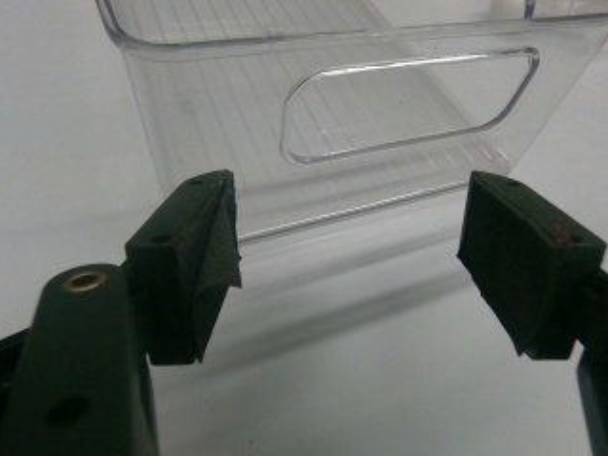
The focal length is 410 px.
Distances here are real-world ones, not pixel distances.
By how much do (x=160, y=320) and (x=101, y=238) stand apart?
0.271 feet

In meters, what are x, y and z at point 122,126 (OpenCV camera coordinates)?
(-0.077, -0.043, 0.181)

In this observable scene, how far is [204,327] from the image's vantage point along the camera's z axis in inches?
3.39

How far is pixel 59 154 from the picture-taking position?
0.552 feet

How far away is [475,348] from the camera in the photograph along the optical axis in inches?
5.42

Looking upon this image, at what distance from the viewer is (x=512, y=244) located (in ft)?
0.282

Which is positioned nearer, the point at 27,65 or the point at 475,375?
the point at 475,375

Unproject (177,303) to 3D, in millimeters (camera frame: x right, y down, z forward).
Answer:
(-23, 14, 77)

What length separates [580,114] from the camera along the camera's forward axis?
229 mm

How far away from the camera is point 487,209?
95 mm

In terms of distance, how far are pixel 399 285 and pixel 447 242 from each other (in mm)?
31

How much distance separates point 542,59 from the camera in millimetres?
128

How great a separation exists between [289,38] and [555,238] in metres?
0.068

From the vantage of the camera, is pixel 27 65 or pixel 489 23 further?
pixel 27 65

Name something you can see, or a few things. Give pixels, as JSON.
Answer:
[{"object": "clear bin", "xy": [356, 105]}]

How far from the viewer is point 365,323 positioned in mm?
139
